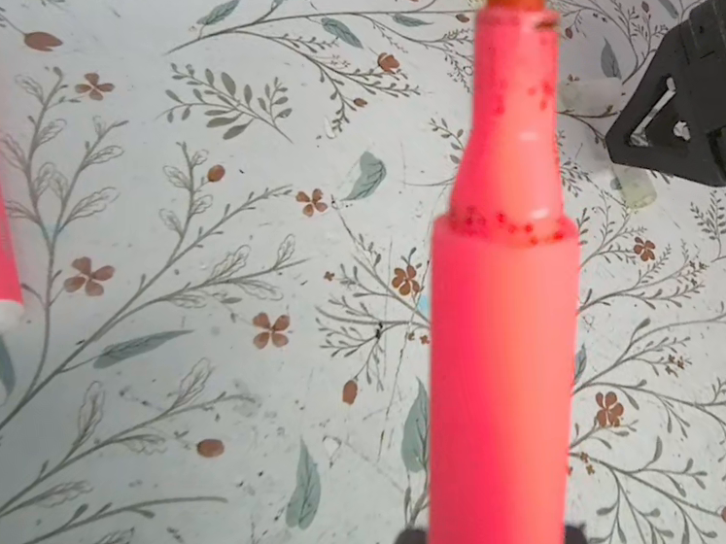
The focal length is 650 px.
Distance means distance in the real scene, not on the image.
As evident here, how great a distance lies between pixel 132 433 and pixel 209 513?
0.112ft

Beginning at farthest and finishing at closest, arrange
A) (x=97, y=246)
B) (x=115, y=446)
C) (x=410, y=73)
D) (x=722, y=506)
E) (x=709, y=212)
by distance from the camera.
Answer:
(x=709, y=212), (x=410, y=73), (x=722, y=506), (x=97, y=246), (x=115, y=446)

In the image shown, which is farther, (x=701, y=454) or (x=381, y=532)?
(x=701, y=454)

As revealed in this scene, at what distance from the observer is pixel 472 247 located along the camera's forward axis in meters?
0.062

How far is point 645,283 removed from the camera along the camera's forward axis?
12.37 inches

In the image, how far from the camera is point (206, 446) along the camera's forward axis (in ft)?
0.782

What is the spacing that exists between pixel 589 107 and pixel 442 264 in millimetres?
326

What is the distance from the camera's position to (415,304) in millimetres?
277

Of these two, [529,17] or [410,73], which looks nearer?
[529,17]

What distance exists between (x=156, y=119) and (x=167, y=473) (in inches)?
5.01

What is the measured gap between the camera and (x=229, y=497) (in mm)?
234

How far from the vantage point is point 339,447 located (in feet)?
0.812

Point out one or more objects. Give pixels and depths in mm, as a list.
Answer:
- pink-red pen [501, 322]: 62 mm
- worktop [124, 524]: 225 mm

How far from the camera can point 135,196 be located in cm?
26.5

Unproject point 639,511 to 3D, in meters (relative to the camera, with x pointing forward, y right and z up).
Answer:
(0.266, 0.115, -0.093)

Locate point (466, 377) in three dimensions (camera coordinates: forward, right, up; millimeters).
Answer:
(66, 10, -10)

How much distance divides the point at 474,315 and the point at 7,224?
8.70 inches

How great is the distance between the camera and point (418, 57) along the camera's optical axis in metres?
0.331
